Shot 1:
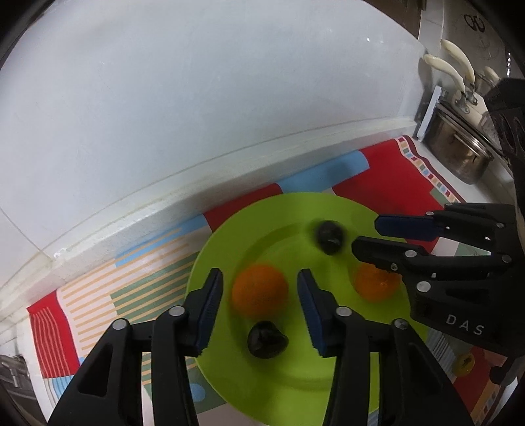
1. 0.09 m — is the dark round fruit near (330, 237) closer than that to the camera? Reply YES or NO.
NO
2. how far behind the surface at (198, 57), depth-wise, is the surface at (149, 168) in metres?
approximately 0.046 m
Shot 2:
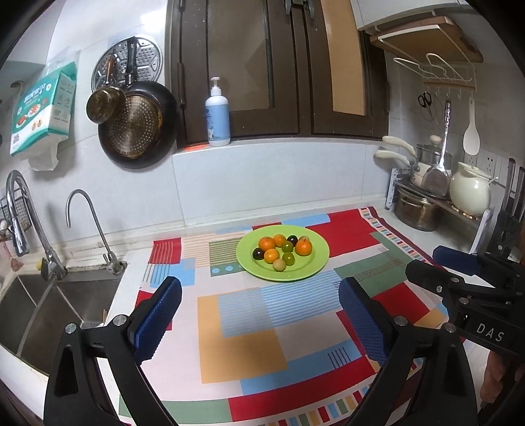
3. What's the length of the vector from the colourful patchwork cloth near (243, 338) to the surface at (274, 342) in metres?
approximately 0.051 m
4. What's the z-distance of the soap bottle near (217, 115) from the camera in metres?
approximately 0.440 m
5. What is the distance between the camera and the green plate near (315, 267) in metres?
approximately 0.406 m
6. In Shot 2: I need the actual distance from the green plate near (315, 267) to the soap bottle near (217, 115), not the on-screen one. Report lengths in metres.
approximately 0.424 m
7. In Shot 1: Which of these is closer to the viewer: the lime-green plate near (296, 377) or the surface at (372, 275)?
the lime-green plate near (296, 377)
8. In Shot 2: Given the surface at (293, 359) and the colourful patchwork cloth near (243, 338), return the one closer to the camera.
the surface at (293, 359)
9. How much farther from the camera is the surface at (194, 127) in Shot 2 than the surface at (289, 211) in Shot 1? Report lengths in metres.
0.297 m
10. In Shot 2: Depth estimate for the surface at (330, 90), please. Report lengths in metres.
approximately 0.516 m
